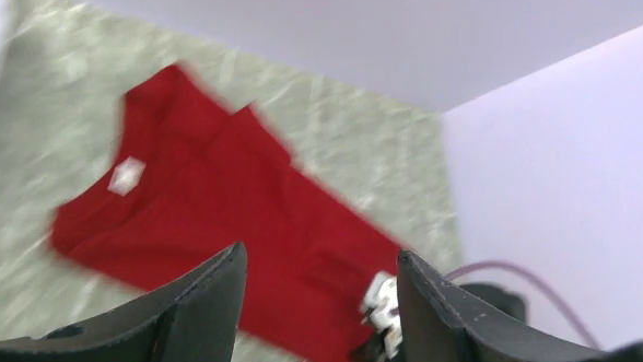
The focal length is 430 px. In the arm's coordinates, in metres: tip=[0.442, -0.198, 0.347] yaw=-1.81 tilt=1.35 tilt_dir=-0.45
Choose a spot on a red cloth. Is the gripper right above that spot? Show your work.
Red cloth: pixel (221, 184)
Where the gripper would land: (76, 323)
Error right in the image ≈ 0.114 m
Error up in the image ≈ 0.168 m
Image right, in the arm's axes = (cos(yaw), sin(yaw)) = (cos(-1.81), sin(-1.81)) = (-0.237, -0.972)
Image up, in the arm's axes = (-sin(yaw), cos(yaw)) = (0.972, -0.237)
Move = error right · image right + error up · image up = 0.114 · (-0.237, -0.972) + 0.168 · (0.972, -0.237) = (0.136, -0.151) m
Goal = tip + move = (0.442, -0.198) + (0.136, -0.151) = (0.578, -0.349) m
Length of the move = √(0.136² + (-0.151)²) = 0.203 m
Lined up (within 0.02 m)? 0.203 ≥ 0.02, so no
